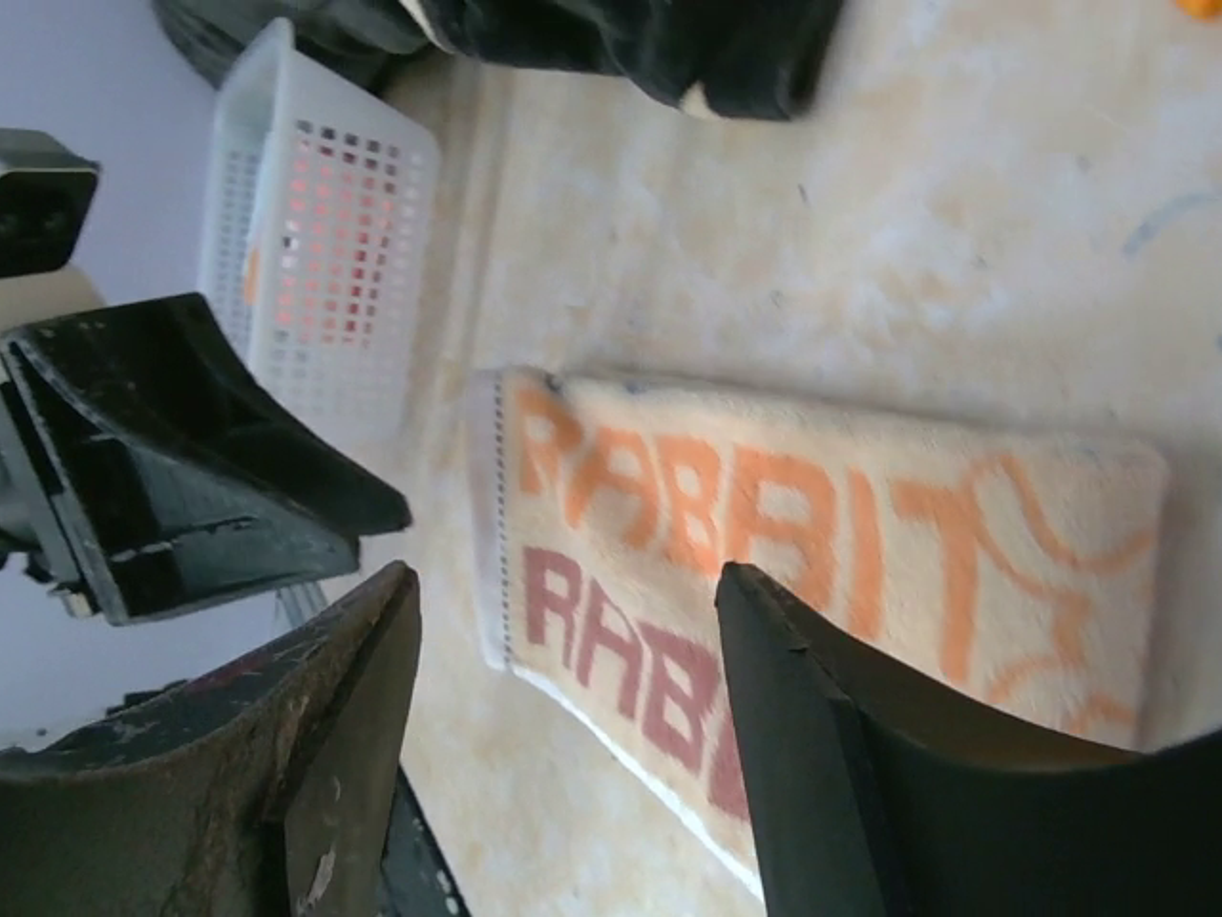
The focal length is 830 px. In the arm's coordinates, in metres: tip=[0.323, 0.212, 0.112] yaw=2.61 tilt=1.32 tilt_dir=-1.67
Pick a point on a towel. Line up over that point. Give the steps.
Towel: pixel (957, 535)
Going straight down, the gripper lands at: (881, 591)
Offset right in the picture ≈ 0.023 m
Offset up in the picture ≈ 0.011 m
Picture right, in the arm's axes = (cos(yaw), sin(yaw)) = (cos(2.61), sin(2.61)) = (-0.862, 0.507)
Picture up, in the arm's axes = (-sin(yaw), cos(yaw)) = (-0.507, -0.862)
Move = offset right · picture right + offset up · picture up = 0.023 · (-0.862, 0.507) + 0.011 · (-0.507, -0.862) = (-0.025, 0.002) m
New position = tip + move = (0.323, 0.212) + (-0.025, 0.002) = (0.298, 0.214) m
Length of the move = √((-0.025)² + 0.002²) = 0.025 m
Lined up before moving (within 0.02 m)? 0.025 ≥ 0.02, so no
